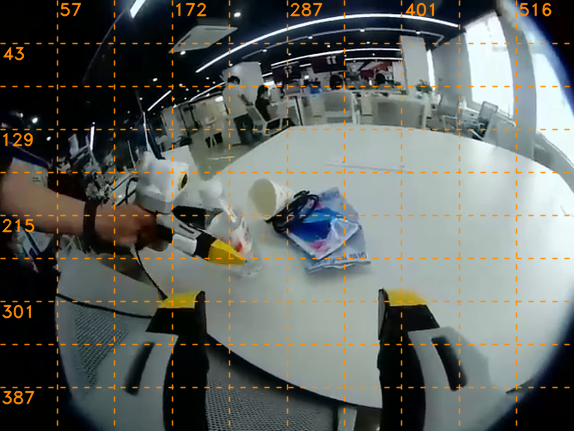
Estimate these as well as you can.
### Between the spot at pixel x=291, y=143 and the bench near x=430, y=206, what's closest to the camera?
Should be the bench near x=430, y=206.

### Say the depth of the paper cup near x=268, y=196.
It's about 35.0 cm away.

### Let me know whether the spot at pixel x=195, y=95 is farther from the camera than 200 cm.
Yes

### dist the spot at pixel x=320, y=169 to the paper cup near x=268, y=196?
That's roughly 29.5 cm.

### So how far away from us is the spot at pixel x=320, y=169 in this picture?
The depth is 59.0 cm.

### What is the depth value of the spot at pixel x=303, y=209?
37.2 cm from the camera.

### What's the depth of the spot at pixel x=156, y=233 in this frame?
Roughly 22.2 cm from the viewpoint.

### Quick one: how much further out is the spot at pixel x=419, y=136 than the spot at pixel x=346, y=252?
By about 42.1 cm.

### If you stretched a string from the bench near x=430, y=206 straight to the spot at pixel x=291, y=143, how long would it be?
Looks like 70.4 cm.

